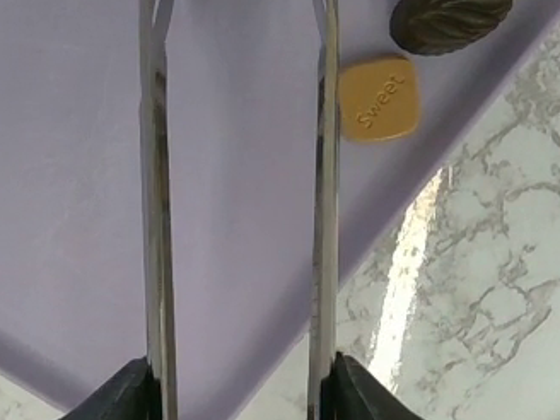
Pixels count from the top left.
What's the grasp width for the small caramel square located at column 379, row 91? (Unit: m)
0.025

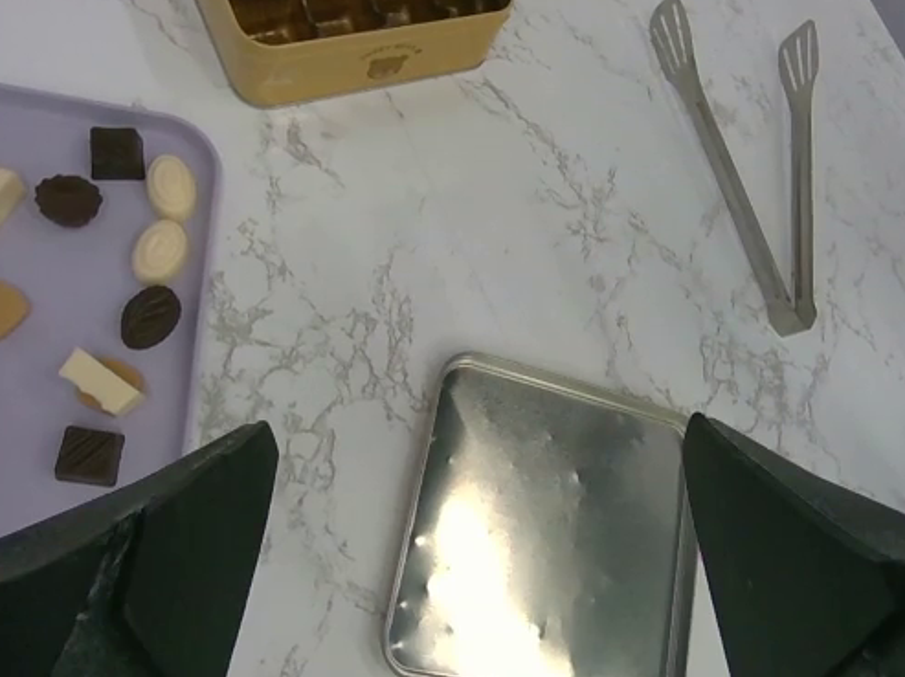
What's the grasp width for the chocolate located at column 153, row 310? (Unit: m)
0.025

